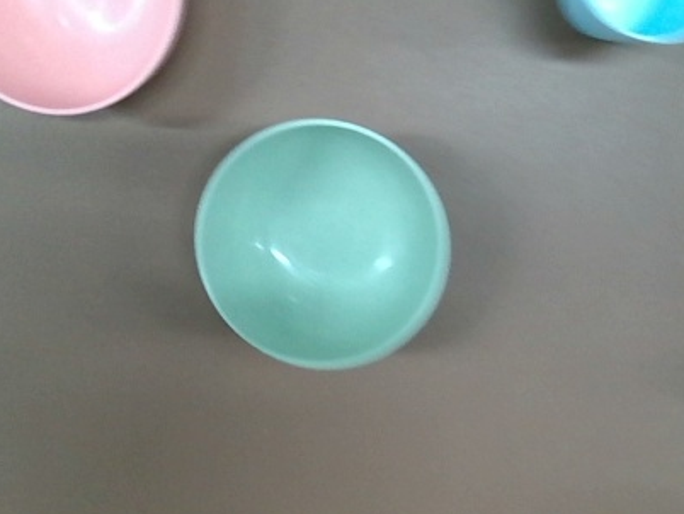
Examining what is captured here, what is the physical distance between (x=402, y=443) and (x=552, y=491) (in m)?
0.106

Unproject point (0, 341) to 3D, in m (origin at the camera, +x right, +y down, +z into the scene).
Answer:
(-0.228, 0.057, 0.446)

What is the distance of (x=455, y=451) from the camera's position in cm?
42.8

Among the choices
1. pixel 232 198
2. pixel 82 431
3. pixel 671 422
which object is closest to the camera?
pixel 232 198

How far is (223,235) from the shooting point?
387 millimetres

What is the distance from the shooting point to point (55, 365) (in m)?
0.446

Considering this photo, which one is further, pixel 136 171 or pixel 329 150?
pixel 136 171

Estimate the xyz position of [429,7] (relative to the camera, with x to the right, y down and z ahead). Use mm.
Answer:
(50, -141, 379)

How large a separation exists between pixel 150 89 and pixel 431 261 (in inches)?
7.75

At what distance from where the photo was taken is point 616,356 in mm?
405

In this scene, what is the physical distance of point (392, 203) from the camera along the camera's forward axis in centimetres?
39.3

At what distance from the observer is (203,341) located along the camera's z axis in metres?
0.433

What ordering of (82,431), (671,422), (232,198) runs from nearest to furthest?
(232,198) < (671,422) < (82,431)

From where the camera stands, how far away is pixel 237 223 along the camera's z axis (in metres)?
0.391

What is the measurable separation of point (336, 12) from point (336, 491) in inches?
12.00

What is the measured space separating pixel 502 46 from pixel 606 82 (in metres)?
0.063

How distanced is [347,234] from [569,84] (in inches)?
6.11

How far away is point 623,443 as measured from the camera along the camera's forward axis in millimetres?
415

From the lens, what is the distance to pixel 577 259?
1.299 feet

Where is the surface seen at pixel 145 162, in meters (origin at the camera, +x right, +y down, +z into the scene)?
(-0.120, -0.058, 0.414)

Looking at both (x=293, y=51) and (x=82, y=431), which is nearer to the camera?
(x=293, y=51)

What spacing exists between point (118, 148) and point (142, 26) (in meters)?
0.074

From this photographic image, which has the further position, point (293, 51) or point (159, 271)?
point (159, 271)
